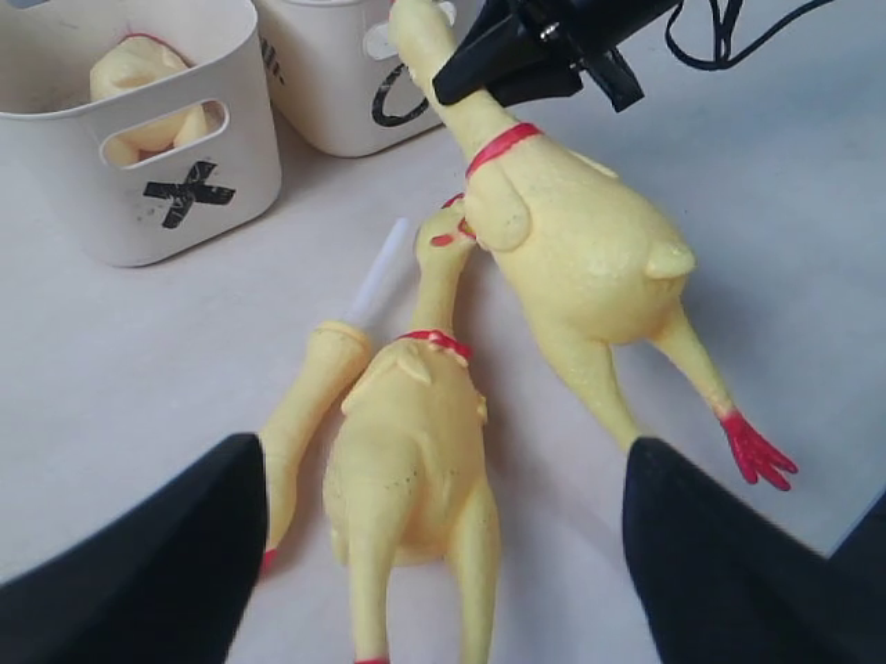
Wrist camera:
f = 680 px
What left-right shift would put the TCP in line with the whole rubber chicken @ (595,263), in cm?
6.4 centimeters right.
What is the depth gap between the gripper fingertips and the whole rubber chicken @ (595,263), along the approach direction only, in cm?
Close to 17.5 centimeters.
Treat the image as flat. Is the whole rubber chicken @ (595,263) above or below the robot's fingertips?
The whole rubber chicken @ (595,263) appears above the robot's fingertips in the image.
